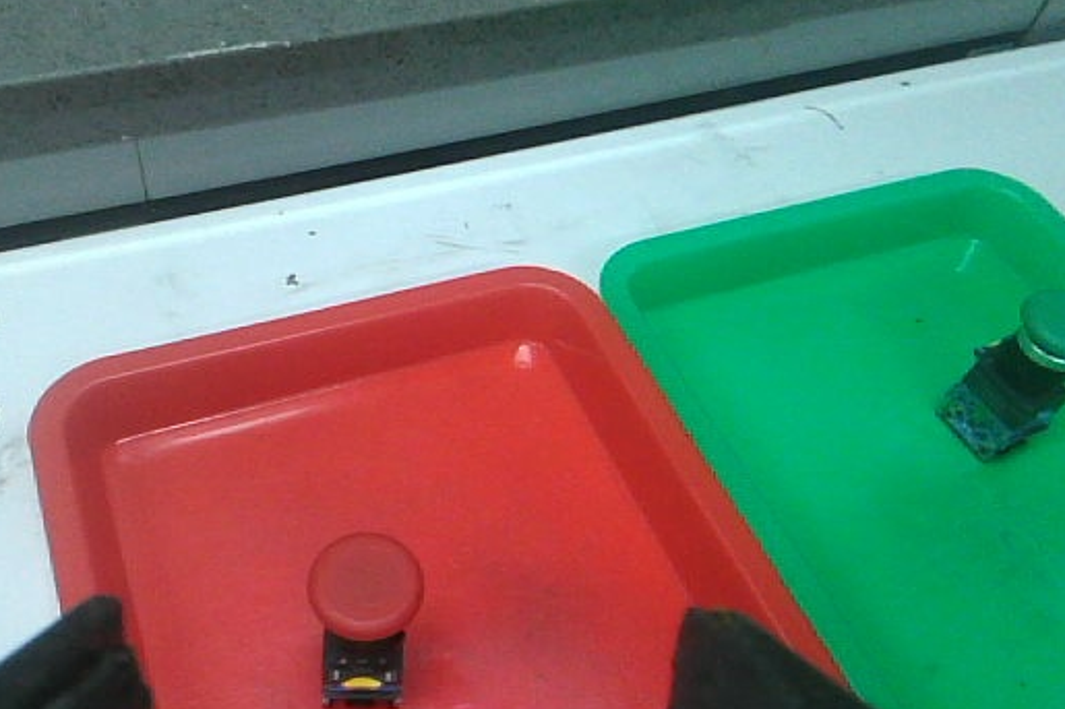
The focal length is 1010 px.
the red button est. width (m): 0.037
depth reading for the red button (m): 0.330
